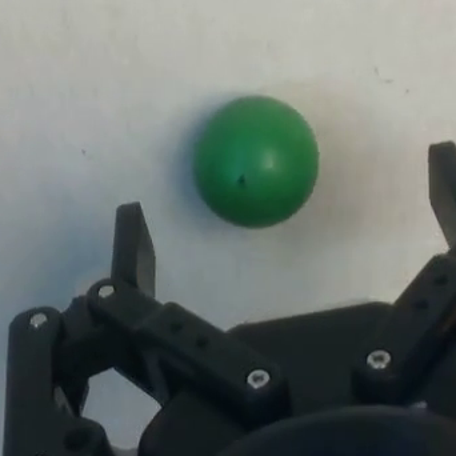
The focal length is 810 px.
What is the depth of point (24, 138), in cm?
29.1
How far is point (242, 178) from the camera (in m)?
0.26
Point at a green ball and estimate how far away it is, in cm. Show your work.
Position in the image: (258, 150)
Edges: (228, 219), (285, 104)
Apparent size = √((285 - 228)² + (219 - 104)²) = 128 px
Physical size ≈ 4.2 cm
Distance from the camera = focal length × physical size / apparent size = 810 × 4.2 / 128 = 26.6 cm
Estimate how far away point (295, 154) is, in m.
0.26
